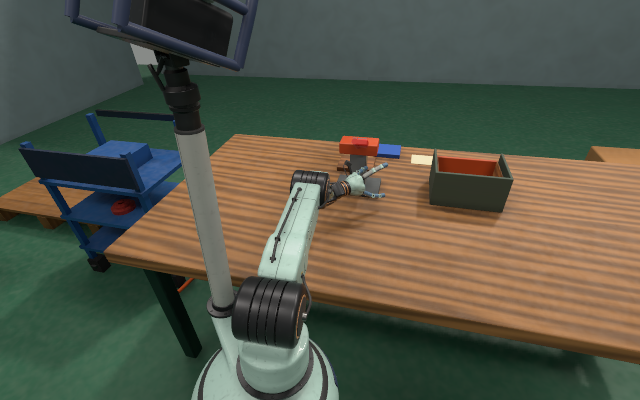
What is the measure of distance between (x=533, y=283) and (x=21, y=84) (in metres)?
6.04

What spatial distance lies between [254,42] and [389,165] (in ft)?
18.06

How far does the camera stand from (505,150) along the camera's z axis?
359.6 centimetres

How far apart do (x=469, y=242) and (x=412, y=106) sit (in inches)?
158.36

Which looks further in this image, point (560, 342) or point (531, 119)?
point (531, 119)

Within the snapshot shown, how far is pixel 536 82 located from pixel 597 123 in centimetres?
161.2

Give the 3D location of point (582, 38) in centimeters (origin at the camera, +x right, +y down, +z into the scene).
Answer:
(392.2, -241.3, 490.0)

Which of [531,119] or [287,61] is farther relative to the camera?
[287,61]

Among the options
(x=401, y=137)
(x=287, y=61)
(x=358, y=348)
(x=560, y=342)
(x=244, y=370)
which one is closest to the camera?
(x=244, y=370)

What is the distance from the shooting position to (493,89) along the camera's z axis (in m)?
5.33

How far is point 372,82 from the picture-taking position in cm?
591.4

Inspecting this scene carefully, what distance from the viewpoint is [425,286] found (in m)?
1.04

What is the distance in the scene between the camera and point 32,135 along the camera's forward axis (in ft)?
14.65

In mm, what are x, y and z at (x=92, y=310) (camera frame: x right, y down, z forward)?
(-1429, 694, 2061)

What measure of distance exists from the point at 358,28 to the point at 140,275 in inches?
202.26

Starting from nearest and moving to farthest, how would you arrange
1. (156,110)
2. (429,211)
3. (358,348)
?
(429,211) → (358,348) → (156,110)

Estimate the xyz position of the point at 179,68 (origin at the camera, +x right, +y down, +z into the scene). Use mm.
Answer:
(-225, -210, 525)

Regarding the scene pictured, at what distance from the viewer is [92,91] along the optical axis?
5.40m

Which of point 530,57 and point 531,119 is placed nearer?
point 531,119

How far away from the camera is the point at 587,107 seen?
4.54 metres

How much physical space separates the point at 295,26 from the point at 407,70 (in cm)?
213.1

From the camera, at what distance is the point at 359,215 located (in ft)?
4.45

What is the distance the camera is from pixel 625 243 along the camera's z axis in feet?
3.82
